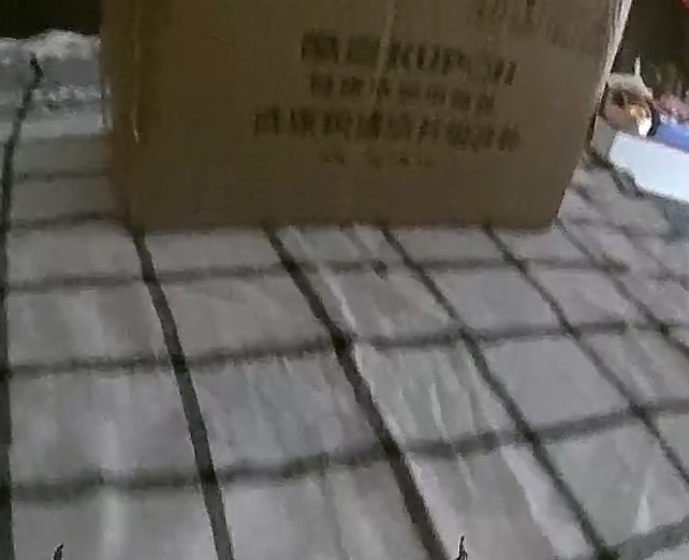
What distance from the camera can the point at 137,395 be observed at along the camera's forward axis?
0.648 feet

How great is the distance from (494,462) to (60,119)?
33.8cm

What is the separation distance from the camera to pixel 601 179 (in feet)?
1.538

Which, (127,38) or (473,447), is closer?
(473,447)

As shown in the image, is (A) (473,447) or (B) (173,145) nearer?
(A) (473,447)

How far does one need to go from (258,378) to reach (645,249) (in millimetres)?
276

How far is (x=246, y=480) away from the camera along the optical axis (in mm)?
178

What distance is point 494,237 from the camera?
0.340m

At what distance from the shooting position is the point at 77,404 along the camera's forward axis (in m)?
0.189

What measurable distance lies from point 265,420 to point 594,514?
110mm

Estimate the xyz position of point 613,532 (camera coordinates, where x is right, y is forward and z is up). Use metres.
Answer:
(0.088, 0.187, -0.075)

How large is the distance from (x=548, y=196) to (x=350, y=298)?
0.147m

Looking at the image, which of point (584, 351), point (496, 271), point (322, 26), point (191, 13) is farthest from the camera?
point (496, 271)

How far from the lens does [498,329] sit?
269 mm

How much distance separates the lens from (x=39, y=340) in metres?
0.211

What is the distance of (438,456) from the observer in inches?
7.89

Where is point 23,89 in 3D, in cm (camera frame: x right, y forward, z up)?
(-23.0, 44.1, 15.5)
